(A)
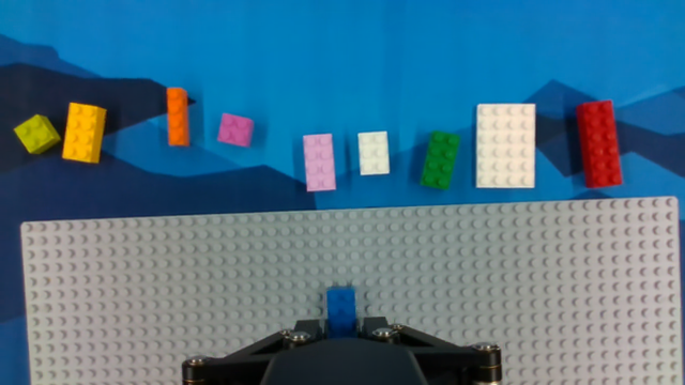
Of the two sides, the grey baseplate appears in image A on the right.
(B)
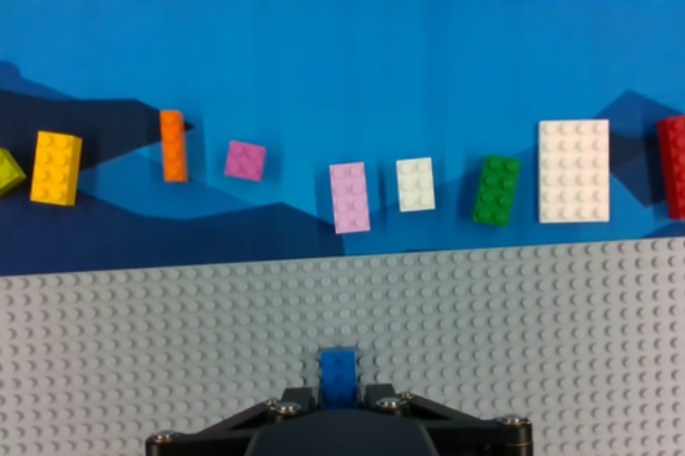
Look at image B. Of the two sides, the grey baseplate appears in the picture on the right.
